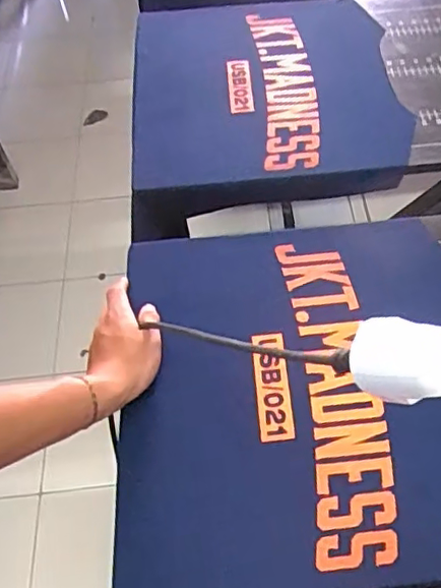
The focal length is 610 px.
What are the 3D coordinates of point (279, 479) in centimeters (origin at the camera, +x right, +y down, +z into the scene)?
(5.6, 17.5, 57.0)

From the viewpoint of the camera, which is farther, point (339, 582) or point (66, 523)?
point (66, 523)

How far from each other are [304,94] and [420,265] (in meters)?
0.341

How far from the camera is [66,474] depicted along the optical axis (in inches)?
61.06

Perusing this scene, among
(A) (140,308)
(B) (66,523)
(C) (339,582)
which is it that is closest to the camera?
(C) (339,582)

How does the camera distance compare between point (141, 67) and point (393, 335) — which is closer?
point (393, 335)

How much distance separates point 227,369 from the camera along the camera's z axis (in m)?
0.639

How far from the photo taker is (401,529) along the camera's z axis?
1.728 feet

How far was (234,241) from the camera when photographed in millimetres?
731

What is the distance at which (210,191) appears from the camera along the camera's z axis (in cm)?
82.8

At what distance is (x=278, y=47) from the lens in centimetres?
97.8

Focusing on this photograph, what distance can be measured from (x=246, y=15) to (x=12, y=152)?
182.0 cm

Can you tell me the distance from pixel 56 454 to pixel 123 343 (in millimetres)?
1040

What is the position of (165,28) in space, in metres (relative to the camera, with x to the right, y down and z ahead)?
(-0.091, -0.442, 1.025)

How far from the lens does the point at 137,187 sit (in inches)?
31.71

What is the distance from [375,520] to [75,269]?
1.523m

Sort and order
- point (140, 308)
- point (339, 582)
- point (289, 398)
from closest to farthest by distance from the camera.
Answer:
point (339, 582), point (289, 398), point (140, 308)

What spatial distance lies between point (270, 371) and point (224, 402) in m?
0.057

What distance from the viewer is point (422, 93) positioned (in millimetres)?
874

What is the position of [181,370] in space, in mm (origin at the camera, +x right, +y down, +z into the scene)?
(-41, 82, 656)

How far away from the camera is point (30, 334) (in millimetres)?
1975

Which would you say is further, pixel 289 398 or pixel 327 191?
pixel 327 191

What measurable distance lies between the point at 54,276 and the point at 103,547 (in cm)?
82.0
